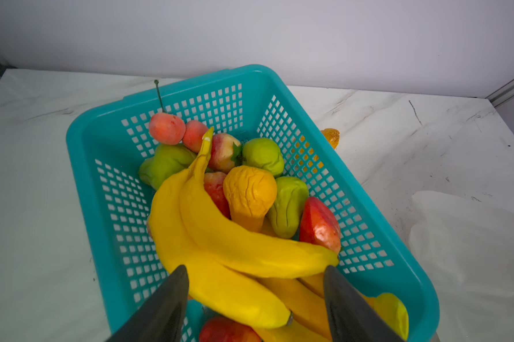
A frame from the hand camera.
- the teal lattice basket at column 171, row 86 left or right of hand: Left.
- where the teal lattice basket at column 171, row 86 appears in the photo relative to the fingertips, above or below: Above.
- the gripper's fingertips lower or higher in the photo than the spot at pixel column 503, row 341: Higher.
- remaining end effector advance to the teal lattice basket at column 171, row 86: 205 mm.
